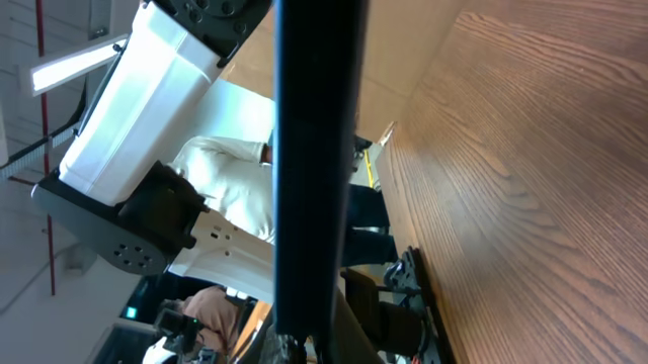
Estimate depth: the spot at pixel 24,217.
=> 309.3 cm.
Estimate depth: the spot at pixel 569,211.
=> 32.5 cm.
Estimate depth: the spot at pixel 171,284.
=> 393.1 cm.
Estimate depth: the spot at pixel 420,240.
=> 56.4 cm.
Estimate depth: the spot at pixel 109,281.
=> 367.3 cm.
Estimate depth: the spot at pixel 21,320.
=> 315.1 cm.
